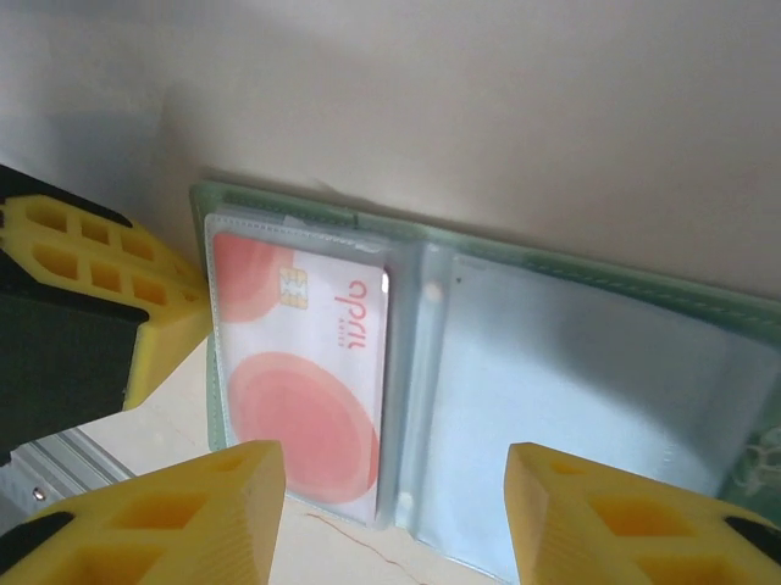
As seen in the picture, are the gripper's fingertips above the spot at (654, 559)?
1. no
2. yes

2

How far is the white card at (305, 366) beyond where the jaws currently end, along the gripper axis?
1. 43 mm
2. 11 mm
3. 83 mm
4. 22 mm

1

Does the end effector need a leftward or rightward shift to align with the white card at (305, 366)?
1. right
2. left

2

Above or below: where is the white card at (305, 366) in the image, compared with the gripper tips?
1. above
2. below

1

